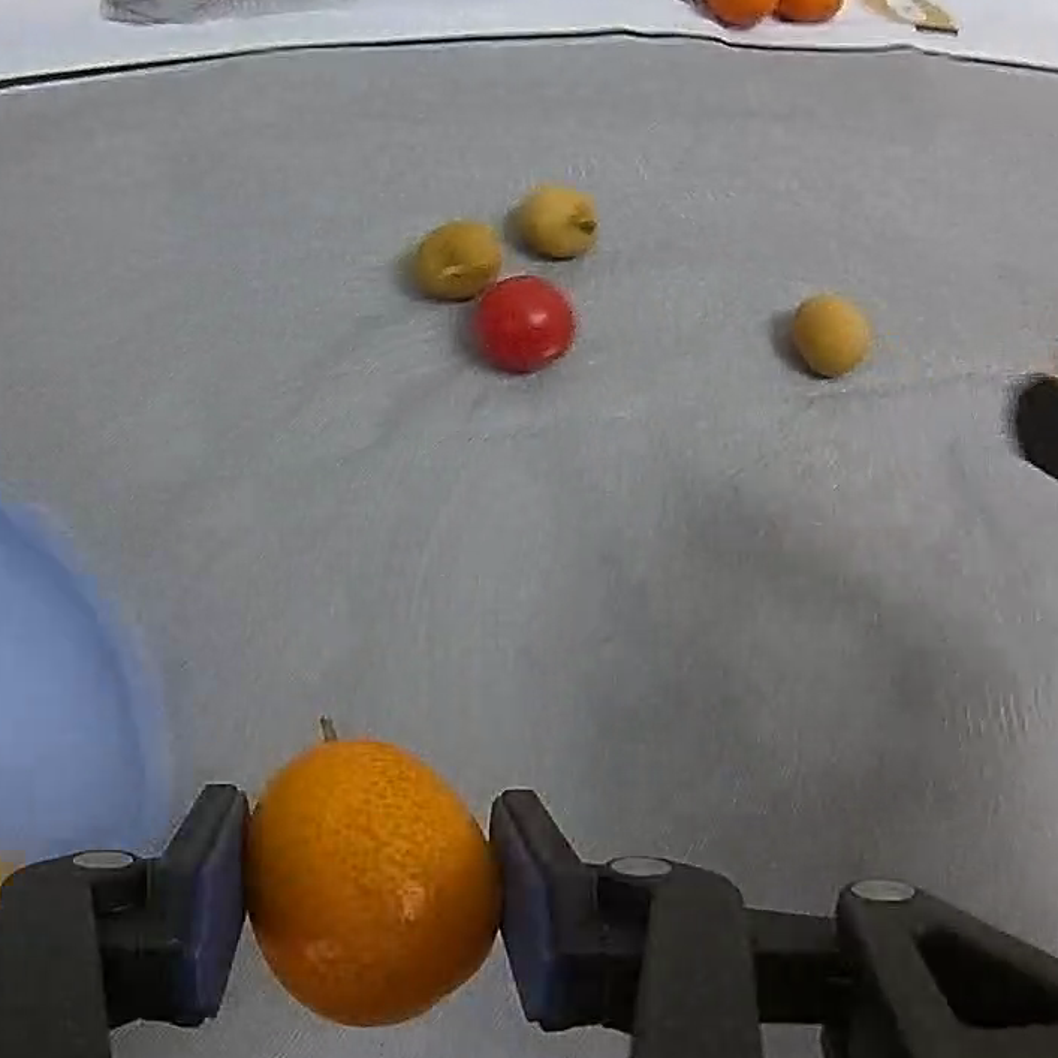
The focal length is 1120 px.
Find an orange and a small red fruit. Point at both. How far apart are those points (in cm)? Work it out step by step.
Orange: at (371, 879), depth ~ 12.6 cm
Small red fruit: at (521, 317), depth ~ 33.6 cm
Offset in the image plane ~ 11.7 cm
Depth offset = 33.6 - 12.6 = 21.0 cm
Total distance = sqrt(offset in the image plane**2 + depth offset**2) = sqrt(11.7**2 + 21.0**2) = 24.0 cm
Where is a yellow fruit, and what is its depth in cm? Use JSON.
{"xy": [828, 325], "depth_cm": 34.5}
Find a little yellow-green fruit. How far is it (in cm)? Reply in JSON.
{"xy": [463, 250], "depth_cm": 35.0}
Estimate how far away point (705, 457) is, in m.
0.334
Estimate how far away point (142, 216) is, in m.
0.371
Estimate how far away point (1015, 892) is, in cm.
26.2
